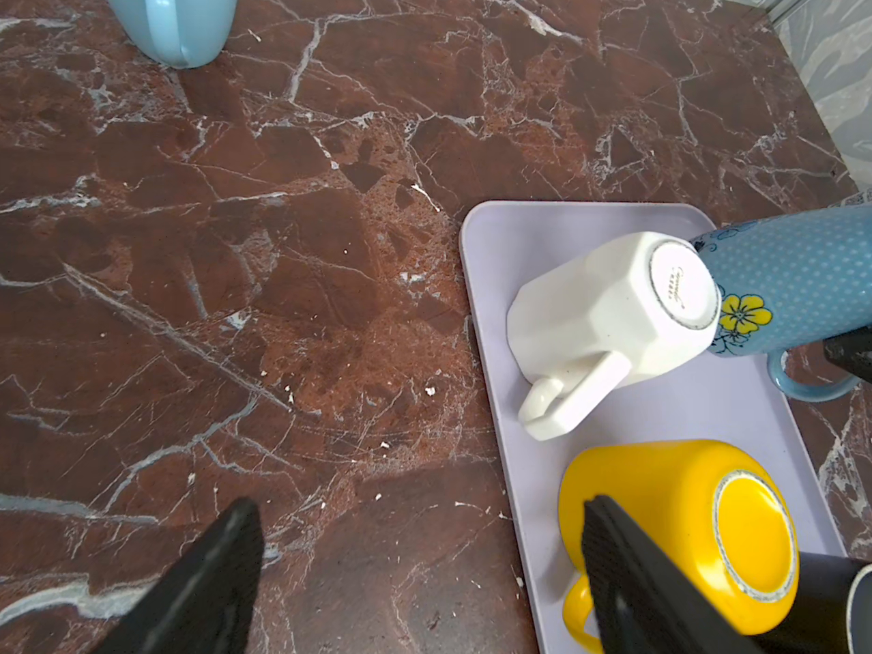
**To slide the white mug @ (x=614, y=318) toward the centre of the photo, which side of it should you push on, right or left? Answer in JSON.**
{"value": "right"}

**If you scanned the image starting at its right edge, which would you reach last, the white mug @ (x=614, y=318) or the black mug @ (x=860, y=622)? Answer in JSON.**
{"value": "the white mug"}

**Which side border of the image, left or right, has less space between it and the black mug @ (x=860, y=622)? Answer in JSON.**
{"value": "right"}

